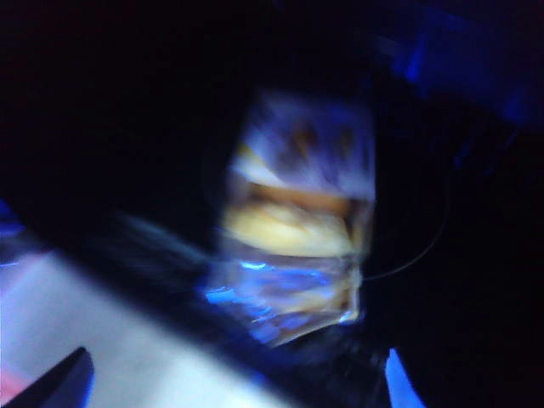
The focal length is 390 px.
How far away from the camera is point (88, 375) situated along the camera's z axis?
86 mm

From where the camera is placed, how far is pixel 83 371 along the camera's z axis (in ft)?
0.278
